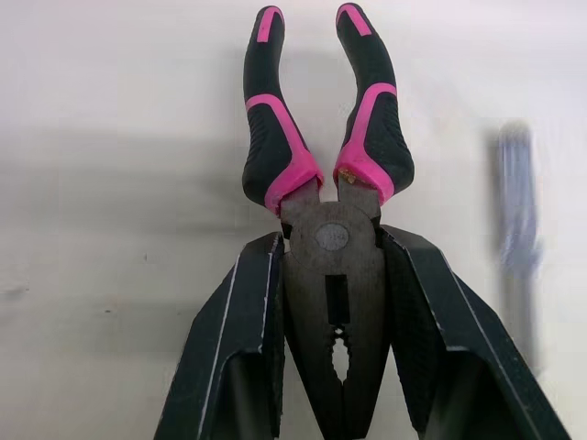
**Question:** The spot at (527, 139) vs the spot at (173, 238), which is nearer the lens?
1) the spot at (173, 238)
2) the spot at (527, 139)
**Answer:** 1) the spot at (173, 238)

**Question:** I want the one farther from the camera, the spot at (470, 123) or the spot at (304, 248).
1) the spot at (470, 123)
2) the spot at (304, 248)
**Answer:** 1) the spot at (470, 123)

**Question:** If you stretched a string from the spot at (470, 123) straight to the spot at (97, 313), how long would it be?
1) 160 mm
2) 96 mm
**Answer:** 1) 160 mm

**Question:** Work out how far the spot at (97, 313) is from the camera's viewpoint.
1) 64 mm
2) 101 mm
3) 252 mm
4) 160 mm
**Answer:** 2) 101 mm

